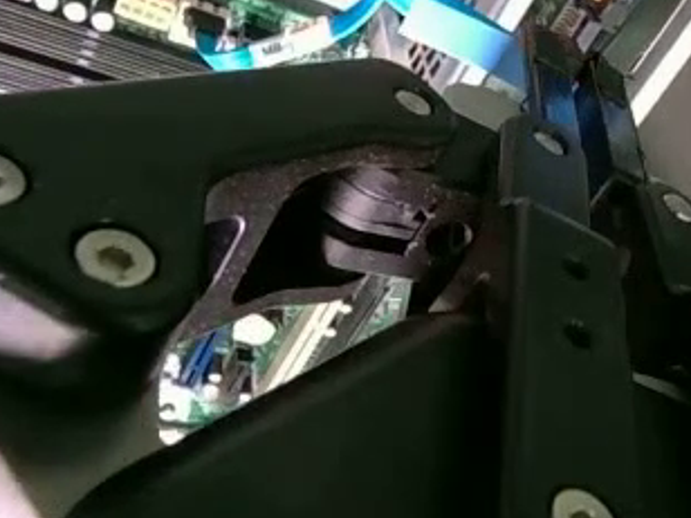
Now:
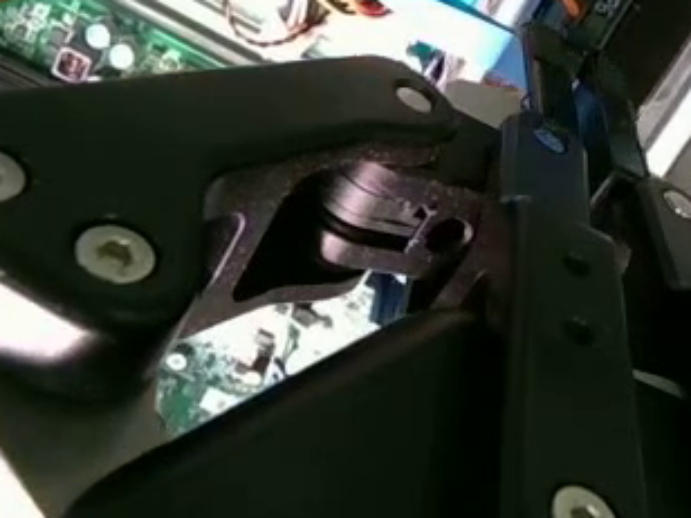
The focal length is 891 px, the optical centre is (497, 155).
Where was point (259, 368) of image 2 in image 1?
hidden
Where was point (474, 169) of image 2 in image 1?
on the gripper
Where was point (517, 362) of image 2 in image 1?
on the gripper
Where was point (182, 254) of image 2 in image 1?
on the gripper
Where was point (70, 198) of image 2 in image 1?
on the gripper
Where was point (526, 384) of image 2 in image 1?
on the gripper
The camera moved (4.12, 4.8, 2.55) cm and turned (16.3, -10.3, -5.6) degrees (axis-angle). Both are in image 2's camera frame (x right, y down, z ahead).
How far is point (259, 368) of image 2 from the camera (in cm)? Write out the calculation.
In image 1: hidden, so can't triangulate
Estimated depth ≈ 34.9 cm
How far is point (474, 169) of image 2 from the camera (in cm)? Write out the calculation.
In image 1: it moves with the camera, so can't triangulate
Estimated depth ≈ 11.8 cm
